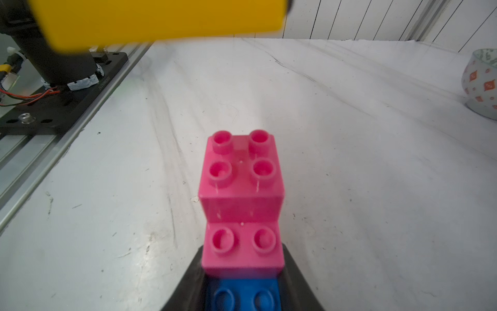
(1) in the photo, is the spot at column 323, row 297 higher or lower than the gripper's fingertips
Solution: lower
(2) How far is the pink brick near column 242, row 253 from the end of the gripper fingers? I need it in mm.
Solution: 28
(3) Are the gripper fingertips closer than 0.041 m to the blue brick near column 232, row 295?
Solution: yes
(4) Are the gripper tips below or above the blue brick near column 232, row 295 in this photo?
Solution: above
